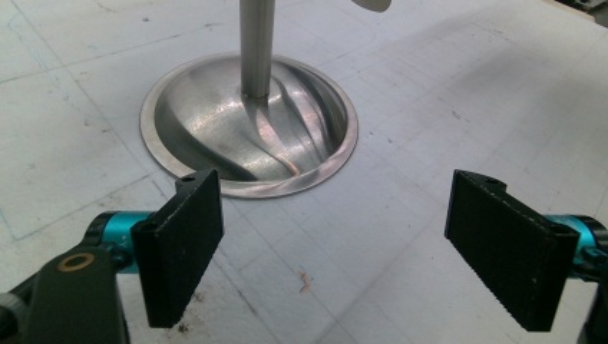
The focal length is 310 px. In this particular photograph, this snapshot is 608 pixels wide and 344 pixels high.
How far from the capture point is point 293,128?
21.3 centimetres

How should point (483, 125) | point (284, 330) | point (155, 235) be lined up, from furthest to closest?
1. point (483, 125)
2. point (284, 330)
3. point (155, 235)

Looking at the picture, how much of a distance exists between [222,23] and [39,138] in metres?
0.182

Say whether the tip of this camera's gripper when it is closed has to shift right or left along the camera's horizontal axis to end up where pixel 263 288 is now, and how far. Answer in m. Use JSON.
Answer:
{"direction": "left", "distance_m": 0.029}

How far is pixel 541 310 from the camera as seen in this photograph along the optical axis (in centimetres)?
6.7

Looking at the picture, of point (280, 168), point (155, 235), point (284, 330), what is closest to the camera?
point (155, 235)

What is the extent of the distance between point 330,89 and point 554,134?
0.192 m

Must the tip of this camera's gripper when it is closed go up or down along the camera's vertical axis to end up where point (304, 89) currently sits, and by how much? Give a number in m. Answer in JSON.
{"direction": "up", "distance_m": 0.071}

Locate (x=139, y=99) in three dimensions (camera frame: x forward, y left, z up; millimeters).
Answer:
(215, 114, 50)

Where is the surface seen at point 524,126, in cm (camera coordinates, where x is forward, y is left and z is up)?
(25.8, -18.3, 3.8)

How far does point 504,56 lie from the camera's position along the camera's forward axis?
1.090 feet

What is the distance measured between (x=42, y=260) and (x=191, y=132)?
0.327 feet

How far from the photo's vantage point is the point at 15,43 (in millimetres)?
234

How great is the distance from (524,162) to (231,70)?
0.232 m

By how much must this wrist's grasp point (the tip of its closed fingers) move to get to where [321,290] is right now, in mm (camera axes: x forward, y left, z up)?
(37, 1, -50)

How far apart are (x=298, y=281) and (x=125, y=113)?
15.7 cm

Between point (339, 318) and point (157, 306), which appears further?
point (339, 318)

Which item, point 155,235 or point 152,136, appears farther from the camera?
point 152,136

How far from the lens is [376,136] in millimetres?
224

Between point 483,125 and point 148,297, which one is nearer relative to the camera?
point 148,297

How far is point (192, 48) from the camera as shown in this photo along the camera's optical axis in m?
0.262

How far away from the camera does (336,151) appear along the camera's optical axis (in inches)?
8.12

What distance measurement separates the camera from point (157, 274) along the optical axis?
0.215 ft

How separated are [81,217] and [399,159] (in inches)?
7.47

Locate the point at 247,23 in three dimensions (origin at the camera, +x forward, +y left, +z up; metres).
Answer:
(0.168, 0.031, 0.080)

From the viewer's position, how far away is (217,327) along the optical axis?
0.134 meters

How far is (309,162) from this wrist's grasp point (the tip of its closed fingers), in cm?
8.5
